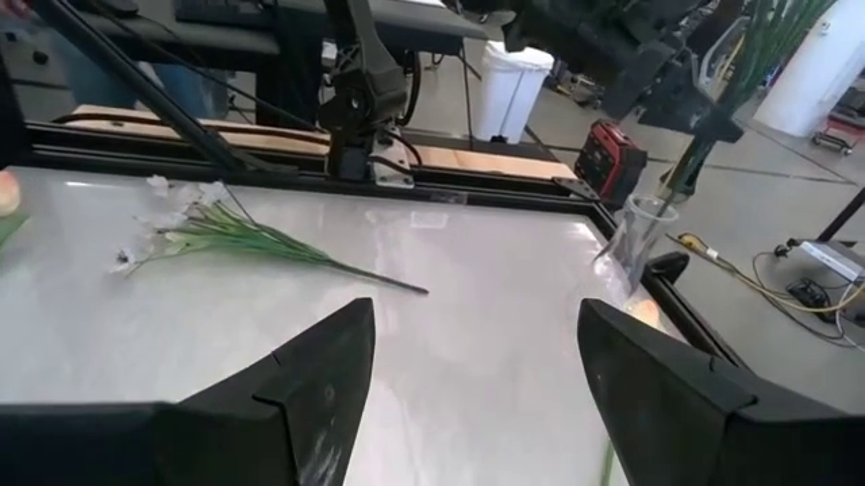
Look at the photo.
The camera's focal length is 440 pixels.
What's the depth of the stem seen at (334,263) in this frame?
Roughly 44.8 centimetres.

Is the stem seen at (334,263) left or right of the gripper, and by how much?
Left 12.0 centimetres.

